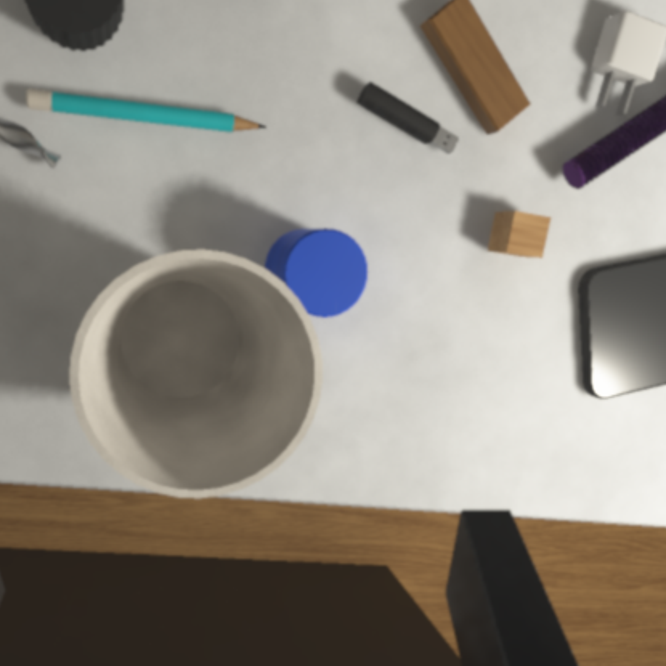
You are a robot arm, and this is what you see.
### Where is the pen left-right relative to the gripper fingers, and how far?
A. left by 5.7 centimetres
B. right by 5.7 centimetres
A.

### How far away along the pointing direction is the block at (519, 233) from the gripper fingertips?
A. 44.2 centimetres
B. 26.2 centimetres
B.

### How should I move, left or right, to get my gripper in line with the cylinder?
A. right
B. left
A.

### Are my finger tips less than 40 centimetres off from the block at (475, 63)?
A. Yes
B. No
A.

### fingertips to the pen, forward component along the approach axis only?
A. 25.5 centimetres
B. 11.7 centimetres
A.

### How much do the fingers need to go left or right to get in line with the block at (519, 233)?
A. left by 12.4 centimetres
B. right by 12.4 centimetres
B.

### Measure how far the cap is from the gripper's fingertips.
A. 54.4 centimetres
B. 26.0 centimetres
B.

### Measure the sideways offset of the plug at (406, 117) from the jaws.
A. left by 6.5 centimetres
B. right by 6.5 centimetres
B.

